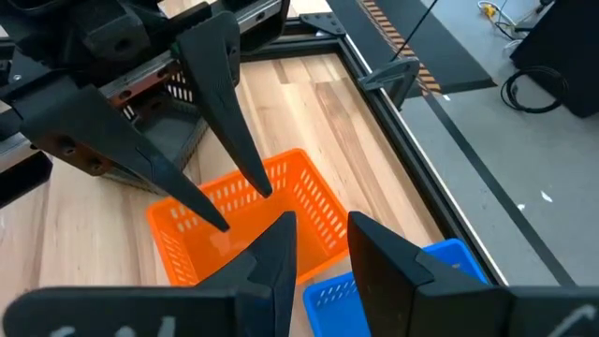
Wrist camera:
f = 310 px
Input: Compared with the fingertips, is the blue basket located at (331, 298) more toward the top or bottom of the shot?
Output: Bottom.
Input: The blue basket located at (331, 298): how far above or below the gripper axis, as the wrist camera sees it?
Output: Down by 0.143 meters.
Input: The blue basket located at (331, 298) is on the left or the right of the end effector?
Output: Right.
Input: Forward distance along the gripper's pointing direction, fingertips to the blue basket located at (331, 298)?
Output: 0.115 meters.
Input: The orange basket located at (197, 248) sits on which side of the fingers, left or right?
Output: Left.
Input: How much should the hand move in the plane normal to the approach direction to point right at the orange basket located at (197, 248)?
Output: Left by 0.109 meters / down by 0.119 meters.
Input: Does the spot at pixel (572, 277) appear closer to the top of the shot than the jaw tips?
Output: No.
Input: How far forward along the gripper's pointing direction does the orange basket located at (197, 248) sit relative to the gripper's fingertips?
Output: 0.154 meters.
